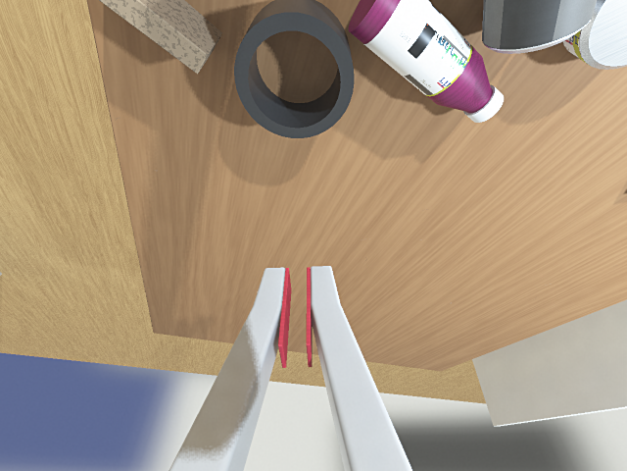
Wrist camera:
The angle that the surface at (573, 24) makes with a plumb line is 73°.
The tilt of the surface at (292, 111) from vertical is 0°.
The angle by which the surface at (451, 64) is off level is 18°.
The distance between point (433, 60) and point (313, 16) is 9.7 cm.
